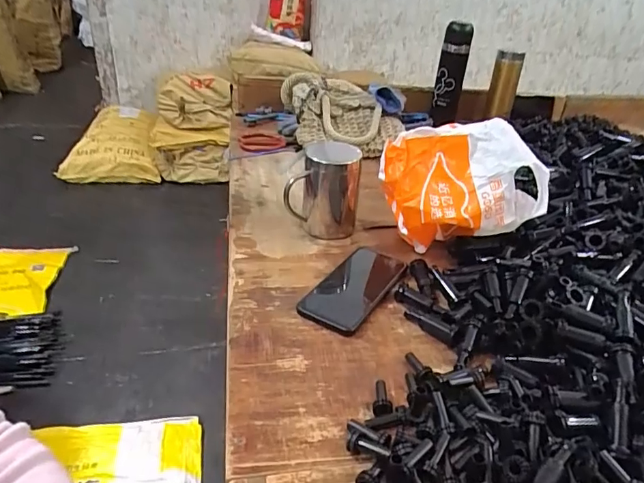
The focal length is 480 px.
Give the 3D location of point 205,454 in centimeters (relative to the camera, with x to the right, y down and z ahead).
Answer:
(-27.9, 50.8, 116.6)

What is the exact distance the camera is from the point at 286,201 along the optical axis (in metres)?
0.670

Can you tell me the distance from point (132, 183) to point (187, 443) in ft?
4.713

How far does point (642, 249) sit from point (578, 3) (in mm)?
2380

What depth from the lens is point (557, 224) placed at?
646 mm

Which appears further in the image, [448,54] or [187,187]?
[187,187]

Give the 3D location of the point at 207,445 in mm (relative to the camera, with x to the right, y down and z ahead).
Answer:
(-278, 499, 1190)

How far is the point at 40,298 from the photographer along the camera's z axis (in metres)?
1.589

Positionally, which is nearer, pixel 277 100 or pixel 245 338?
pixel 245 338

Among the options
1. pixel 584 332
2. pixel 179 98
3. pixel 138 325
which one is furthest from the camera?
pixel 179 98

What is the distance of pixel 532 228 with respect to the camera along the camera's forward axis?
646 mm

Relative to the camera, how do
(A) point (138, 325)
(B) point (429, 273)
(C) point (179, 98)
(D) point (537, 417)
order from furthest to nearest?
(C) point (179, 98) > (A) point (138, 325) > (B) point (429, 273) > (D) point (537, 417)

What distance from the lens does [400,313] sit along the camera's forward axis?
1.821ft

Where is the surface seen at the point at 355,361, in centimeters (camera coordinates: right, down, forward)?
(3.5, 12.3, 48.9)

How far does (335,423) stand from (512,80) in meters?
0.949

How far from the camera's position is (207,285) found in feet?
5.658

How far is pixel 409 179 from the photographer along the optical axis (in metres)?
0.592

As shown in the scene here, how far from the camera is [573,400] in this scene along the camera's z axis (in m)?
0.414

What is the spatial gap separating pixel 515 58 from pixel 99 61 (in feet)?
7.031

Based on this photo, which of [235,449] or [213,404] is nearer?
[235,449]

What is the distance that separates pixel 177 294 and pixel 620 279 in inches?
54.45

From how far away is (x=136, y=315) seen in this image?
157.2 centimetres

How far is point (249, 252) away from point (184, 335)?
0.982 metres
